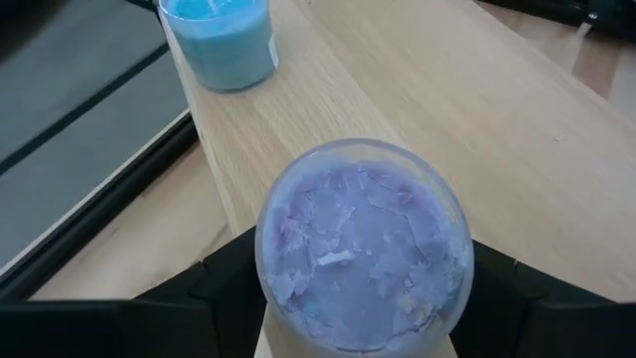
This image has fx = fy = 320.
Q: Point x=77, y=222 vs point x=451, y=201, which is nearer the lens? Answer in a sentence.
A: I'd say point x=451, y=201.
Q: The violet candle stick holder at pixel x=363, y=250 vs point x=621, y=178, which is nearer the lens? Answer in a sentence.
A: I'd say the violet candle stick holder at pixel x=363, y=250.
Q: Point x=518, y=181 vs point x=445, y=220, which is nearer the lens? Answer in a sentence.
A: I'd say point x=445, y=220.
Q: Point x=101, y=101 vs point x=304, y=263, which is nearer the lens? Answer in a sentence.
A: I'd say point x=304, y=263.
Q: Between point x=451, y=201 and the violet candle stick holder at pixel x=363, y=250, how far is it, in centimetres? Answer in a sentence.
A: My estimate is 2.5 centimeters.
